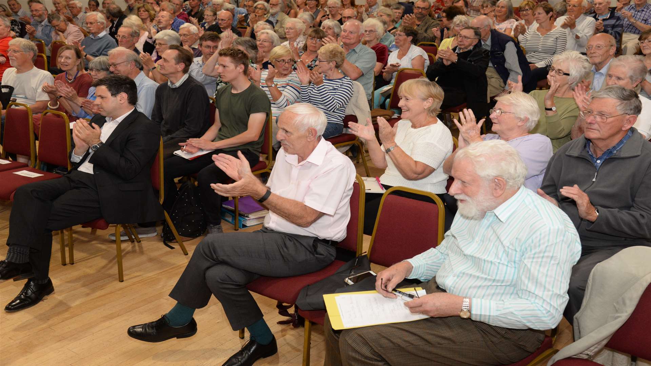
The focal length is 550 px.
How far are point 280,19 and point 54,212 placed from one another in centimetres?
600

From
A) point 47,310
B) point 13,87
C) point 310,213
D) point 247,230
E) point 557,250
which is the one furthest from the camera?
point 13,87

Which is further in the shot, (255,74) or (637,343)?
(255,74)

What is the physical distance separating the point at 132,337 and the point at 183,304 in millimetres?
347

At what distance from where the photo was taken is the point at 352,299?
6.49ft

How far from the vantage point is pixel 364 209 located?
2.51 metres

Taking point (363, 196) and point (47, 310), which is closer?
point (363, 196)

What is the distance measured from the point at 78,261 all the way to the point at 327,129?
199 centimetres

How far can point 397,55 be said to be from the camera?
5.95 m

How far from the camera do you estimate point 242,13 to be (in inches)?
384

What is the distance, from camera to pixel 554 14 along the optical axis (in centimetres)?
747

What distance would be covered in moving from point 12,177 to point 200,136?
1265 millimetres

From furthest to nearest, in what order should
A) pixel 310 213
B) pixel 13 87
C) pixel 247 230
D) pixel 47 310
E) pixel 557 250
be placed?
pixel 13 87, pixel 247 230, pixel 47 310, pixel 310 213, pixel 557 250

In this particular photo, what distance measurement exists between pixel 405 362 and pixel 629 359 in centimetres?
94

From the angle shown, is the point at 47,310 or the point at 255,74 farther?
the point at 255,74

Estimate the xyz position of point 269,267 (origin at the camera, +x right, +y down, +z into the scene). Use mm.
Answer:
(-232, 352, 2289)

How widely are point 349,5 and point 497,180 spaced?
7572mm

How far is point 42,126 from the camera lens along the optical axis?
3.70 m

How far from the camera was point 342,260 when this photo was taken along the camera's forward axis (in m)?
2.54

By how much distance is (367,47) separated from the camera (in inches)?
213

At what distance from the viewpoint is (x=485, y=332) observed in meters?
1.78

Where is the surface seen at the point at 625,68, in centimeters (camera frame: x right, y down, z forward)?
(184, -70, 338)

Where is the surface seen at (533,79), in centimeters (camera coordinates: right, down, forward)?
(212, -105, 561)
